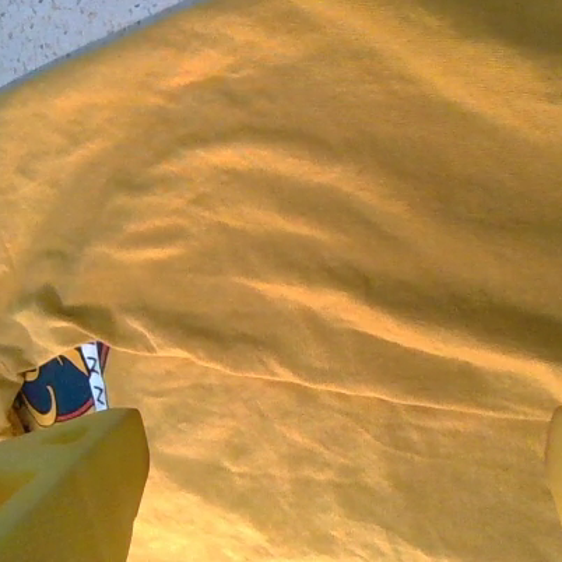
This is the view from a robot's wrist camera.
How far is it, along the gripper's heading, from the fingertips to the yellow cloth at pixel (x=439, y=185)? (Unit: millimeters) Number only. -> 92
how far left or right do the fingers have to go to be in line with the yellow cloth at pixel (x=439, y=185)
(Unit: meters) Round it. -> 0.03 right
